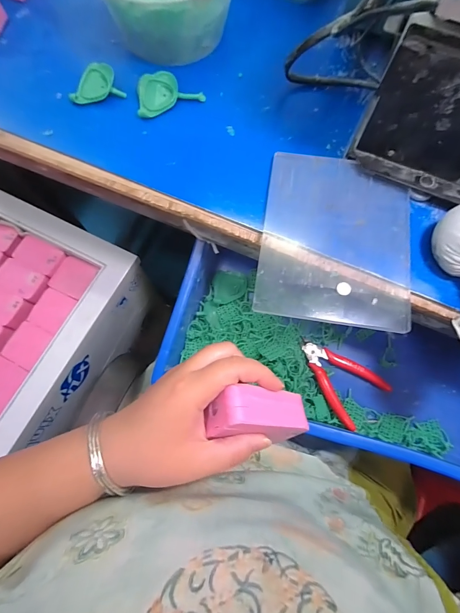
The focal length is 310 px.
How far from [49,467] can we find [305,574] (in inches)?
7.50

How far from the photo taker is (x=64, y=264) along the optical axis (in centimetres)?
48.6

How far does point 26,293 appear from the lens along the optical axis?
0.46 m

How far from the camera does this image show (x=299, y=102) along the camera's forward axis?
1.139 ft

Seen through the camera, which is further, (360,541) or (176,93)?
(176,93)

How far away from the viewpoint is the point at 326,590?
0.615 ft

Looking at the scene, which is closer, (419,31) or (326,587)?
(326,587)

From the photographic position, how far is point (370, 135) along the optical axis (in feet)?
0.94

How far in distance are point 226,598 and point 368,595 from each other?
0.09m

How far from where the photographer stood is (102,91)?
0.34 metres

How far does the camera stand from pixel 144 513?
0.20 metres

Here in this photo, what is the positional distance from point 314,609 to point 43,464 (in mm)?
203

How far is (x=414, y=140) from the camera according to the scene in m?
0.27

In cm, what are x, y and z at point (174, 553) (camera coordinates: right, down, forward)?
(-3.3, 14.7, 18.4)

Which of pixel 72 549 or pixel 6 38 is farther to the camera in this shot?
pixel 6 38

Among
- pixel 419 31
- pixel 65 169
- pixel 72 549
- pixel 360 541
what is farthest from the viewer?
pixel 65 169

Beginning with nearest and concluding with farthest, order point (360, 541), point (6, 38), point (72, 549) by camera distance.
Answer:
1. point (72, 549)
2. point (360, 541)
3. point (6, 38)

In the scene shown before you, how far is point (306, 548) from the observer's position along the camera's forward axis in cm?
20.6

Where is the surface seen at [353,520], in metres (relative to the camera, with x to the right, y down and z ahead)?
(0.104, 0.181, 0.262)

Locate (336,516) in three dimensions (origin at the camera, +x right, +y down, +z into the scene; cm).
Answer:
(9.1, 18.0, 26.6)

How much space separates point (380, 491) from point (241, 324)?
0.27 m

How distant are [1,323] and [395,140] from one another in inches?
21.21

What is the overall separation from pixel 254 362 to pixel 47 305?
1.287 ft
